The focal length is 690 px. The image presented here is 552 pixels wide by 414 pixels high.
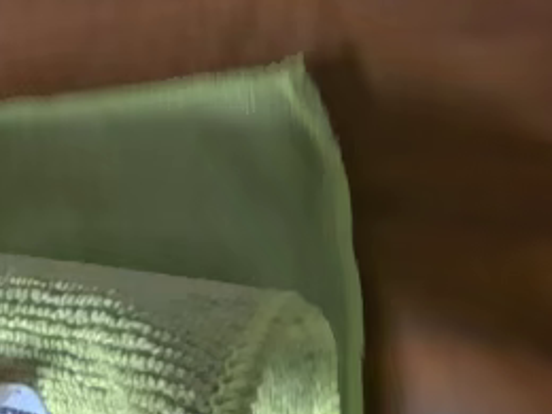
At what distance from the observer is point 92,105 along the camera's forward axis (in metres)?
0.184

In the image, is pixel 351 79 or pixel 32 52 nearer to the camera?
pixel 351 79

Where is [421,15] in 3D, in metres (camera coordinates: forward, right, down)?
(0.162, 0.032, -0.042)

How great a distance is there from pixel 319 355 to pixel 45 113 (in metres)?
0.104

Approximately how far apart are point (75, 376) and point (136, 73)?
96 mm

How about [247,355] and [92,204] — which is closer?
[247,355]

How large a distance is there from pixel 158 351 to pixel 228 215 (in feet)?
0.217

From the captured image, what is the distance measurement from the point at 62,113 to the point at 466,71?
104mm

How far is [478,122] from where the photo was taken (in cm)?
15.4

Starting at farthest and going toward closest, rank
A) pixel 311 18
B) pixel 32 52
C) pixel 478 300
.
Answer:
pixel 32 52 → pixel 311 18 → pixel 478 300

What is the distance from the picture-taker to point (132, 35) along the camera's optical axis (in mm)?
187

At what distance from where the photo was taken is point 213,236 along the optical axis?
0.165 m

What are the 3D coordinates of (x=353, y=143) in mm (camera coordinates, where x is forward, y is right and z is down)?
(162, 17, -14)

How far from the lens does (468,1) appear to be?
0.159 meters

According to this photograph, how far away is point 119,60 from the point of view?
187mm

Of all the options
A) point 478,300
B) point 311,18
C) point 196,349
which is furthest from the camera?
point 311,18

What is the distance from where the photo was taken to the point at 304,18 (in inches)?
6.74

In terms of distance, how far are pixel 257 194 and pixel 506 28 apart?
0.208 feet

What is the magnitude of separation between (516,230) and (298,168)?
0.156 ft

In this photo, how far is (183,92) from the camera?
17.5 cm

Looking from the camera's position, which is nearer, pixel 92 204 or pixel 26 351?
pixel 26 351

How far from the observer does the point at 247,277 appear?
16.0 cm

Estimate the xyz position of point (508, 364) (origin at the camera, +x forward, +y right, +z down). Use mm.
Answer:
(145, 46, 32)
